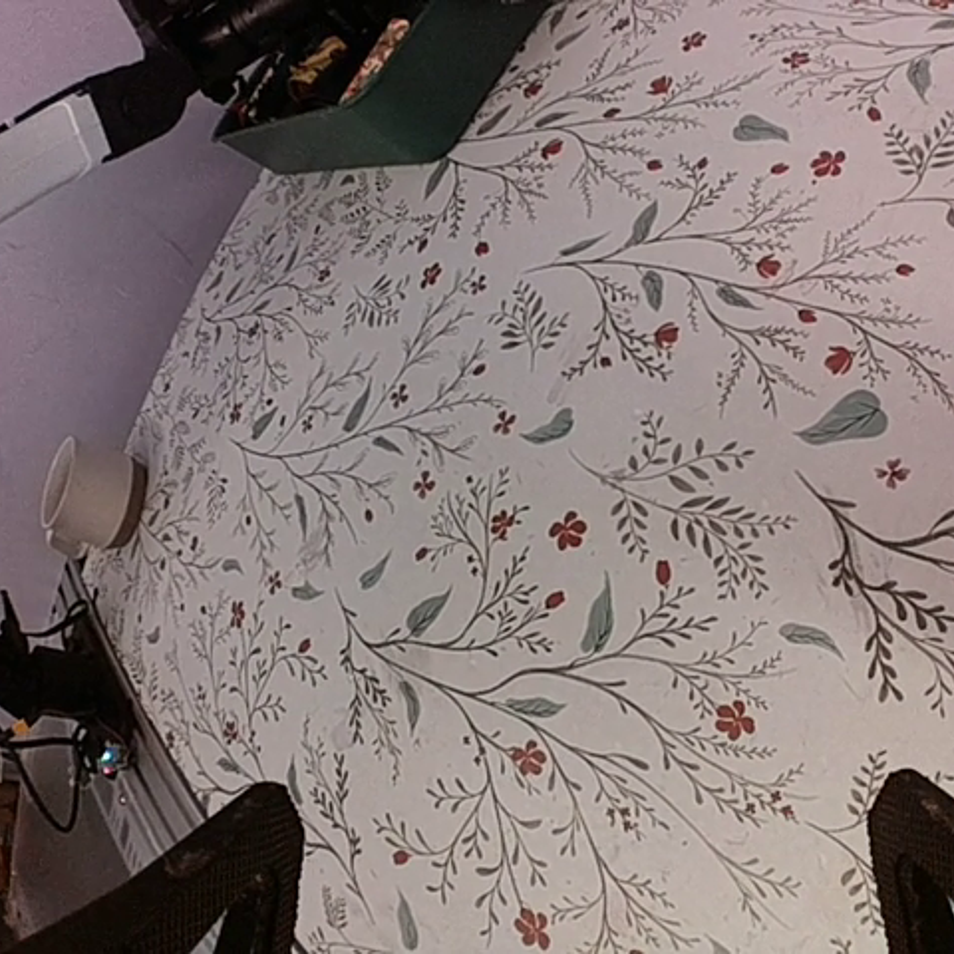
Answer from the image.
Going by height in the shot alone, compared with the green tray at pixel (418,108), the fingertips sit lower.
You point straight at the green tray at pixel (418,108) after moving 10.3 centimeters left and 13.6 centimeters up.
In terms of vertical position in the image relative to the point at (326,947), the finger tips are further up.
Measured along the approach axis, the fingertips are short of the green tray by 39.3 centimeters.
